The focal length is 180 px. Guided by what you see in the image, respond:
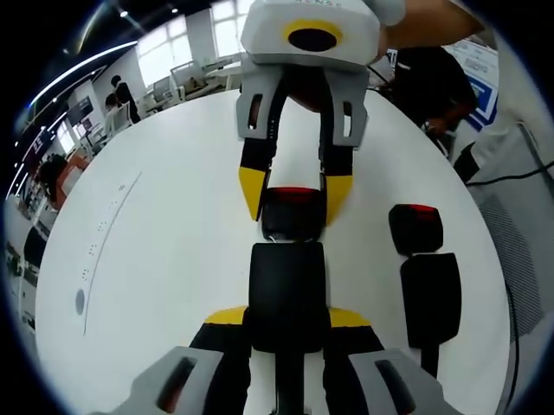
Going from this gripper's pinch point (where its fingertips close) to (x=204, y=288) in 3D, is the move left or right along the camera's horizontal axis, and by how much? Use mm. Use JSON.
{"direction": "left", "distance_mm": 71}

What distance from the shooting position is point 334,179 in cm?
13.6

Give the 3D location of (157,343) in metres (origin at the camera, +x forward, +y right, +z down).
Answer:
(0.103, -0.111, 0.108)

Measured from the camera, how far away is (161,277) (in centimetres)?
14.0

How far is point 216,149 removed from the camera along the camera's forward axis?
0.25 metres

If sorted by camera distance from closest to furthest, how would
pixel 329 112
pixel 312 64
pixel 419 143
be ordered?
1. pixel 312 64
2. pixel 329 112
3. pixel 419 143

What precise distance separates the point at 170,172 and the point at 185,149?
61mm

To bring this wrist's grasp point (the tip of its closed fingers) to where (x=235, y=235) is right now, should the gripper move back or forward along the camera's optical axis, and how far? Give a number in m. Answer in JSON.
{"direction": "forward", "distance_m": 0.048}

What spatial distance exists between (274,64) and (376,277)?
7.32 inches

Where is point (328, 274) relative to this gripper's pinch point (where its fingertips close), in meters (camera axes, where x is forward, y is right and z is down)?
(0.023, 0.031, -0.015)

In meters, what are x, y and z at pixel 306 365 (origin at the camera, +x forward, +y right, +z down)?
(0.098, 0.015, 0.102)

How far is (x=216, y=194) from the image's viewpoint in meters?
0.20

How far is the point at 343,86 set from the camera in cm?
10.2

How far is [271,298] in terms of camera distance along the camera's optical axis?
9.8 cm

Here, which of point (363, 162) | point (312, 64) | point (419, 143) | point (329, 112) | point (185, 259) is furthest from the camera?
point (419, 143)

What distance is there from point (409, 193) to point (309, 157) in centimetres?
13.5

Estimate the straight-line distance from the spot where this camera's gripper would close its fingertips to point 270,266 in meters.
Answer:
0.03

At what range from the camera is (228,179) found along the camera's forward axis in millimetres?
208

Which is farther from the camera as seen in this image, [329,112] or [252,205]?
[252,205]

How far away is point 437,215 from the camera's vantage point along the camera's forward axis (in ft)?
0.42

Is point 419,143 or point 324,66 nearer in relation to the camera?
point 324,66

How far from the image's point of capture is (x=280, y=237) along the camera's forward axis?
0.485 ft

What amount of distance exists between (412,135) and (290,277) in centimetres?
36.1

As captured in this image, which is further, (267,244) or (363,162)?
(363,162)

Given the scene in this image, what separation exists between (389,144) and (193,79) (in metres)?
2.63

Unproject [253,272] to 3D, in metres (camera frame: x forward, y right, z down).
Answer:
(0.108, -0.020, 0.032)

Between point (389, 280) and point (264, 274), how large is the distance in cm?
10.5
